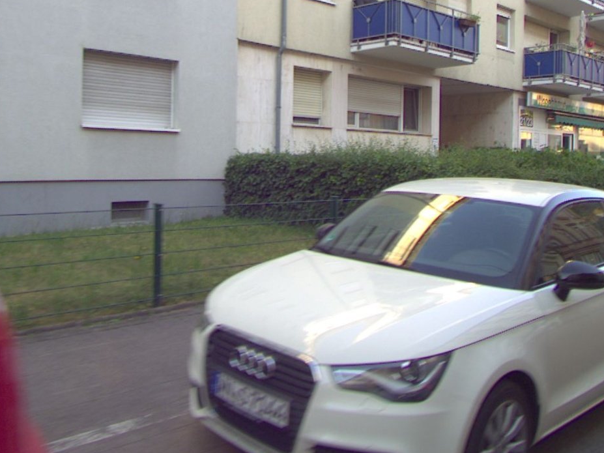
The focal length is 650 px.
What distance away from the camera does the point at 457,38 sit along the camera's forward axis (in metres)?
16.3

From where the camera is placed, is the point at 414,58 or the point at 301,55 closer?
the point at 301,55

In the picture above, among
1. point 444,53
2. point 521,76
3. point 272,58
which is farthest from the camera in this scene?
point 521,76

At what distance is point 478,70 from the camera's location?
19.6 metres

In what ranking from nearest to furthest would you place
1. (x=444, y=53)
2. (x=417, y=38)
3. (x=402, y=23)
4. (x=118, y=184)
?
(x=118, y=184) < (x=402, y=23) < (x=444, y=53) < (x=417, y=38)

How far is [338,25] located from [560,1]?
37.0ft

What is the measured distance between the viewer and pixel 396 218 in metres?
4.06

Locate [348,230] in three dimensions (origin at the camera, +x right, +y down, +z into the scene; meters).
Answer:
(0.29, 0.02, 4.34)

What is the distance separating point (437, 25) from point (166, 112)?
7379 mm

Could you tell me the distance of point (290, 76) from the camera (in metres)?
14.0

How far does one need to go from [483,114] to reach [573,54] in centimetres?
319

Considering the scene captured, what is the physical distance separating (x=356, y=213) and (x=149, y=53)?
7.97 m

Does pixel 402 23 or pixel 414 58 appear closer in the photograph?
pixel 402 23

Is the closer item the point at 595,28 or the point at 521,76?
the point at 521,76

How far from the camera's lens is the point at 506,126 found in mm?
22036

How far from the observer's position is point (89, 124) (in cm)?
1037

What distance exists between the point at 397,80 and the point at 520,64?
20.5ft

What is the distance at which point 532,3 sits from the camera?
21.9 meters

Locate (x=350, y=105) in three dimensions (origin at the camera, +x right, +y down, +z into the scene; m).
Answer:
(1.19, -2.88, 16.14)

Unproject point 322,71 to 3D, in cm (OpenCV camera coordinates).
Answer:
(47, -353, 1524)

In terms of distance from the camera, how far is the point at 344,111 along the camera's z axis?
15459 millimetres

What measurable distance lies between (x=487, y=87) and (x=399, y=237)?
1816 cm

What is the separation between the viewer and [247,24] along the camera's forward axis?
1287cm
